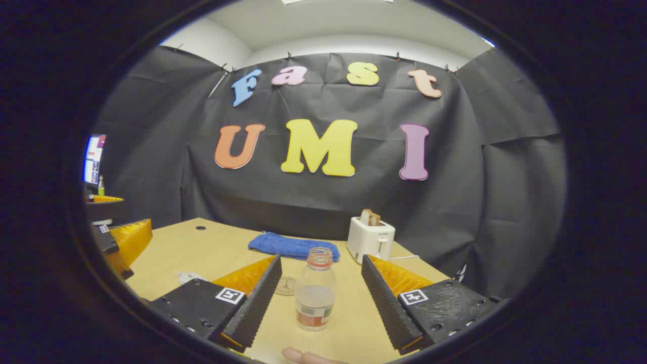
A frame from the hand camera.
Operator: what is distance of pixel [432, 176] to the camera
(Unit: cm) Leave out the unit.
Robot: 64.0
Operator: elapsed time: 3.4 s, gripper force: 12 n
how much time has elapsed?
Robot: 3.4 seconds have elapsed.
Operator: what is distance of pixel [236, 88] to the camera
(Unit: cm) Leave out the unit.
Robot: 93.8
Operator: Between pixel [238, 127] and the point @ [286, 285], which is at greater depth?
Robot: pixel [238, 127]
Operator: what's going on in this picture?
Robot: a fisheye view of a gripper's two jaws around a clear plastic bottle on a wooden table, with a toaster, a blue cloth and colorful letters on a black backdrop behind it.
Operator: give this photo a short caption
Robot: gripper reaching for a bottle
Operator: Has pixel [261, 93] got more than 200 centimetres of space between it and the camera?
Robot: No
